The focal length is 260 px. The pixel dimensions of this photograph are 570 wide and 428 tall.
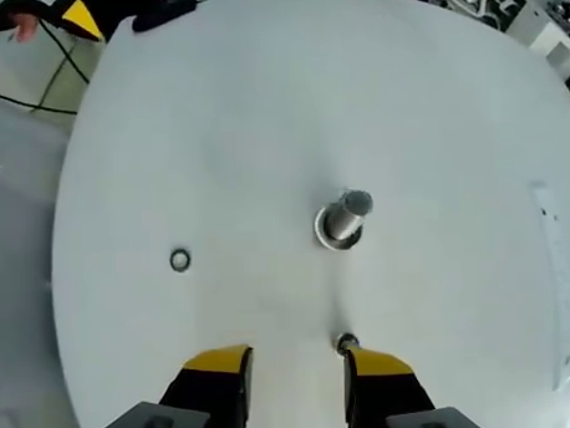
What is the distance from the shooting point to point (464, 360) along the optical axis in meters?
0.169

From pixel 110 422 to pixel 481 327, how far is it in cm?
35.7

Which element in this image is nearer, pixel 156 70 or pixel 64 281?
pixel 64 281

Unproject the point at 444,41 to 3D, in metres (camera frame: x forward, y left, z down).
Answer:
(0.317, -0.268, -0.301)

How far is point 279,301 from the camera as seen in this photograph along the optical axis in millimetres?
187

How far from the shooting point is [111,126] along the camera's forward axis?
23.9cm

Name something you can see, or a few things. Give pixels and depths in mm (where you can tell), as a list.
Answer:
- large upright bolt (346, 215): 147 mm
- thin small upright bolt (346, 344)

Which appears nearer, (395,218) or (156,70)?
(395,218)

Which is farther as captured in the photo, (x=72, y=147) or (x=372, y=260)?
(x=72, y=147)

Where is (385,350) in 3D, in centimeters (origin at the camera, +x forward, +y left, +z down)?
(17.5, -7.8, 10.4)

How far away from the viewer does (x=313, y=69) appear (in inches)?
10.42

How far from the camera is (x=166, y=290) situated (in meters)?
0.187

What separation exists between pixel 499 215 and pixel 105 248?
1.287ft

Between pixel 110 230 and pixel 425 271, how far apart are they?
0.277 m

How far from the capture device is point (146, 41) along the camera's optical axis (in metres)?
0.292

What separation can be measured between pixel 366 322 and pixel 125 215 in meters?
0.222

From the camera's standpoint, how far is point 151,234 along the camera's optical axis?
0.201 metres

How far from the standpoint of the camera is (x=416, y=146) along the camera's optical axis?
23.5 centimetres
